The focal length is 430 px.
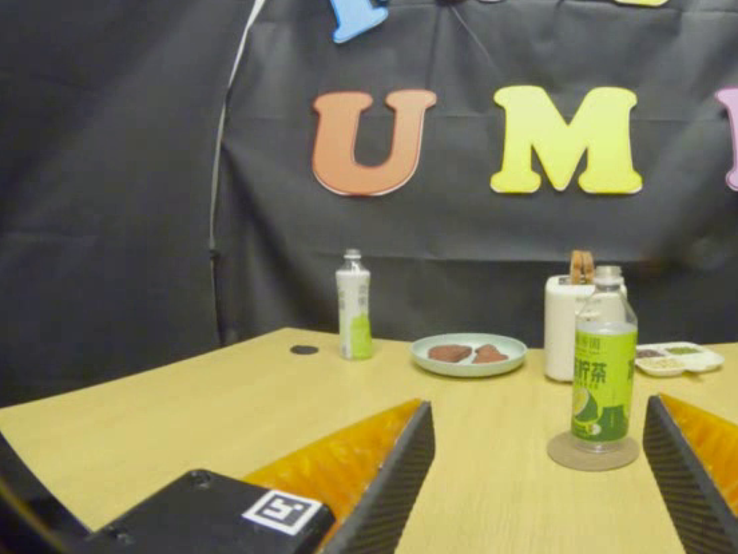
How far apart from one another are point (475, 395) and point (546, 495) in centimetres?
25.8

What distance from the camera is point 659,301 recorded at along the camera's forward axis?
73.8 cm

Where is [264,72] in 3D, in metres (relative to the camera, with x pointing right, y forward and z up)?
(-0.342, 1.031, 0.594)

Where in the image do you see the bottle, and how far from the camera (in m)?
(603, 370), 0.329 m

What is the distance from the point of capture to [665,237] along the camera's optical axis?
72.2 centimetres

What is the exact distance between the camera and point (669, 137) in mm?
709

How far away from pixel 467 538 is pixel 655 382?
432 millimetres

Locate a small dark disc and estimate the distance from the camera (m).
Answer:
(305, 351), 0.781 m

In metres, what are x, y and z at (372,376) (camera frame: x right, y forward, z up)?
(-0.004, 0.640, -0.170)

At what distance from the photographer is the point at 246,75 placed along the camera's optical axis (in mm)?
1040

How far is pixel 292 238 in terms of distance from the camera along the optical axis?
3.270 feet

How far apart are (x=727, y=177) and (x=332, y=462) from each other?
978 millimetres

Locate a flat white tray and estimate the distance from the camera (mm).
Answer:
(678,359), 542 mm

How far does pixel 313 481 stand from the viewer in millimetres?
106

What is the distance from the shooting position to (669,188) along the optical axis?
0.714 metres

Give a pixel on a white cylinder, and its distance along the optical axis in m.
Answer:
(562, 328), 0.555 m

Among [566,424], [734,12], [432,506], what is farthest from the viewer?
[734,12]

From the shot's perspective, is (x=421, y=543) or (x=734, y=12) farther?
(x=734, y=12)

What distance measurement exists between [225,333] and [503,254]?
2.422ft

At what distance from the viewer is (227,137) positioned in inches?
40.90

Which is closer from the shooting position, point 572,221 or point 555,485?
point 555,485
